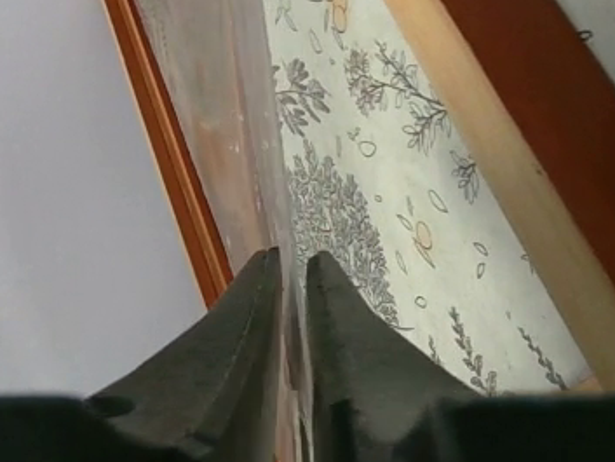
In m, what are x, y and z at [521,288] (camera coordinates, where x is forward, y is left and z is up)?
(0.153, -0.043, -0.011)

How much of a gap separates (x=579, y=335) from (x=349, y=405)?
46 millimetres

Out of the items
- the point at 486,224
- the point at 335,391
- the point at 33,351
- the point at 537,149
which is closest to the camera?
the point at 335,391

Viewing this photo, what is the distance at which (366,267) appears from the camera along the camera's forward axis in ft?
0.753

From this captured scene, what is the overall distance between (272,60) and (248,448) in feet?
0.653

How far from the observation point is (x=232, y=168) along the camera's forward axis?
0.371 meters

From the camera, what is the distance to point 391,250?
0.209 meters

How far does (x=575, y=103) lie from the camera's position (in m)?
0.109

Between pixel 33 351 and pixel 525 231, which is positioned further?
pixel 33 351

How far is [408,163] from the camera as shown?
0.185 m

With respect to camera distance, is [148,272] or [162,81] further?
[148,272]

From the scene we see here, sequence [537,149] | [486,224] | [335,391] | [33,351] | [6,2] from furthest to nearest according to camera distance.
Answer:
[33,351]
[6,2]
[486,224]
[537,149]
[335,391]

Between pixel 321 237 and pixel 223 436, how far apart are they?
0.663ft

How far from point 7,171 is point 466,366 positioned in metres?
0.452

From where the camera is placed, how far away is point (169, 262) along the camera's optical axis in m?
0.606

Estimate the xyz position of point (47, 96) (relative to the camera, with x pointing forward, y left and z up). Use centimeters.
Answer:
(54.5, 19.1, 9.9)

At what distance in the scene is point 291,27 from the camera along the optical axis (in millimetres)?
234

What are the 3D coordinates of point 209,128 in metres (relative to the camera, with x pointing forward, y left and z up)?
(0.393, 0.051, 0.054)

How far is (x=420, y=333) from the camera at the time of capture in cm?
20.6

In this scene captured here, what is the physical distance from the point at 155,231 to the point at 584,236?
52.1 cm

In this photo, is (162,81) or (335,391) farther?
(162,81)

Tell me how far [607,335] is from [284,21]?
0.553 feet

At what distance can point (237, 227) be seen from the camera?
0.394 meters
